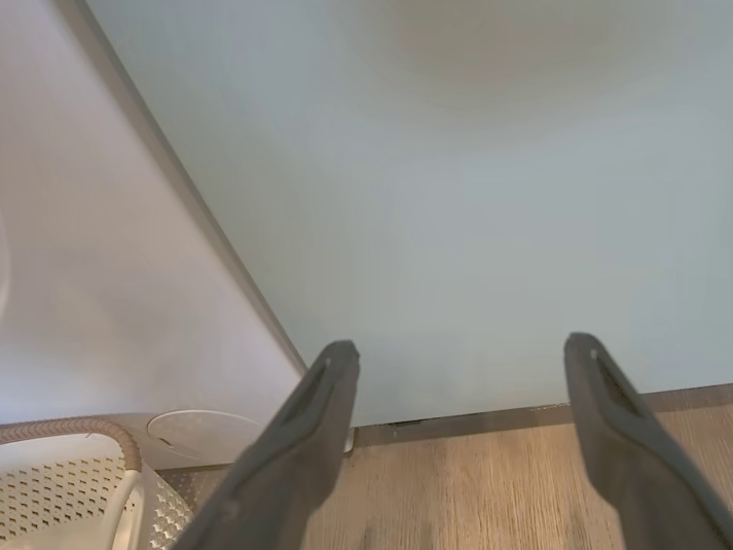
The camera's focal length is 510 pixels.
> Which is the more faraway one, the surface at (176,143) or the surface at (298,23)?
the surface at (176,143)
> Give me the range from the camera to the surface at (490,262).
295mm
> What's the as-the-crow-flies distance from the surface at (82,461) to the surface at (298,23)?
440mm
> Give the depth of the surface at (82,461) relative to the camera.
482mm
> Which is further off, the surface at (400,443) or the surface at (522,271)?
the surface at (400,443)
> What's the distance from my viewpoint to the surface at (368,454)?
518mm
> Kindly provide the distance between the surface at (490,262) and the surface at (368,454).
302mm
